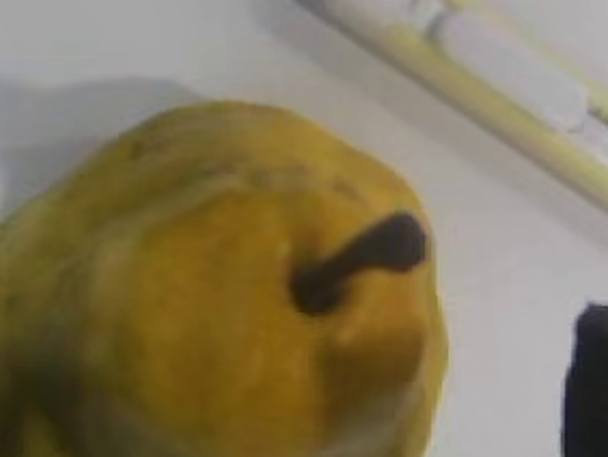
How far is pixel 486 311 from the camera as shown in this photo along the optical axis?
0.635ft

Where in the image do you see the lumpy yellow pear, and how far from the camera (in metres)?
(214, 356), 0.099 metres

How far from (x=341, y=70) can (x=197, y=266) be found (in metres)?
0.10

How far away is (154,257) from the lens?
0.10 m

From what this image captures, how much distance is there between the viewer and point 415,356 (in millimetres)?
104

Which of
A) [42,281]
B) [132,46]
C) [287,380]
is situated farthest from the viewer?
[132,46]

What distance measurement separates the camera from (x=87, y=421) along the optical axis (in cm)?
11.1

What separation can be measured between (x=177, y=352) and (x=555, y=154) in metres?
0.11

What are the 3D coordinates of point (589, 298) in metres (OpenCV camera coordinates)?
(0.051, 0.012, 0.197)

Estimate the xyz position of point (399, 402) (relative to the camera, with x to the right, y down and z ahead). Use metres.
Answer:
(0.009, 0.017, 0.106)

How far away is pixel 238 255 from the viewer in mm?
100

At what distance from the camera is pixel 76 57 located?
0.18 metres

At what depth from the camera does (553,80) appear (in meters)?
0.19

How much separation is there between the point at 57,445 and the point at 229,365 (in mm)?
29

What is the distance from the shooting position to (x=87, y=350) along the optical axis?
108 millimetres

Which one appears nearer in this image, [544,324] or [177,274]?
[177,274]

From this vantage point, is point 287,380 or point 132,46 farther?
point 132,46

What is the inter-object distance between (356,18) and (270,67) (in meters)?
0.02
